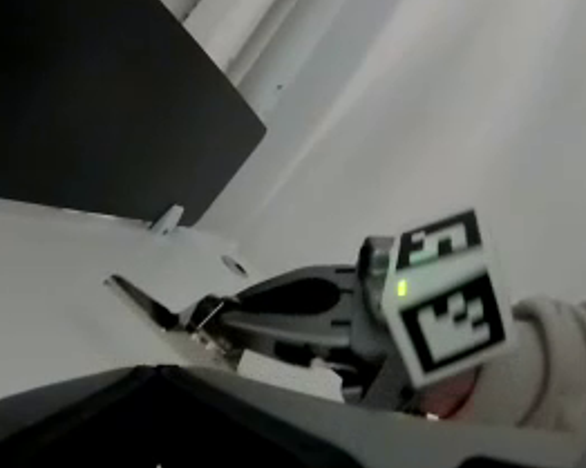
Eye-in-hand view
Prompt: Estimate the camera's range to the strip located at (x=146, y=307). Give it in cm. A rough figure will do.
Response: 24

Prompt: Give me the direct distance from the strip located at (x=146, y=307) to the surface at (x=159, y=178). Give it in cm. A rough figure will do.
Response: 26

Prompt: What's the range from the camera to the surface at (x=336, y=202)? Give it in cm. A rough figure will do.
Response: 94

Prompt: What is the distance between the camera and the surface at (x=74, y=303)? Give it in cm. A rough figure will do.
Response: 24

